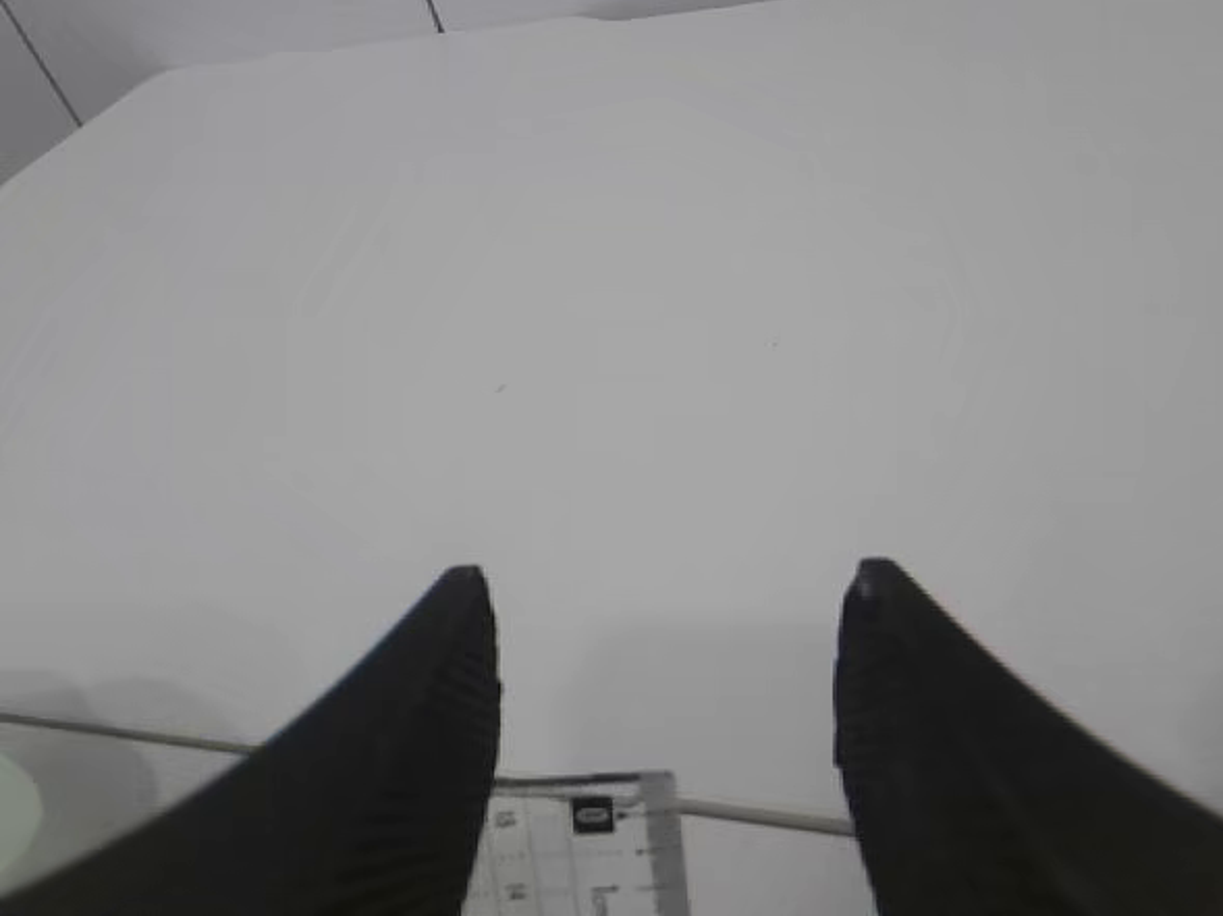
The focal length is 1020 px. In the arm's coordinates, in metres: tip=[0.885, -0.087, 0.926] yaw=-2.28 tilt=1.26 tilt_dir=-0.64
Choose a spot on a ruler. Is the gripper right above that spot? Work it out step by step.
Ruler: at (588, 844)
Spot straight below the gripper: below the image
Offset right in the image ≈ -0.053 m
Offset up in the image ≈ 0.043 m
Image right, in the arm's axes = (cos(yaw), sin(yaw)) = (cos(-2.28), sin(-2.28)) = (-0.651, -0.759)
Image up, in the arm's axes = (-sin(yaw), cos(yaw)) = (0.759, -0.651)
Move = offset right × image right + offset up × image up = -0.053 × (-0.651, -0.759) + 0.043 × (0.759, -0.651) = (0.067, 0.012) m
Target = tip + move = (0.885, -0.087) + (0.067, 0.012) = (0.952, -0.075) m
Distance to move = √(0.067² + 0.012²) = 0.068 m
Lined up (within 0.02 m)? 0.068 ≥ 0.02, so no
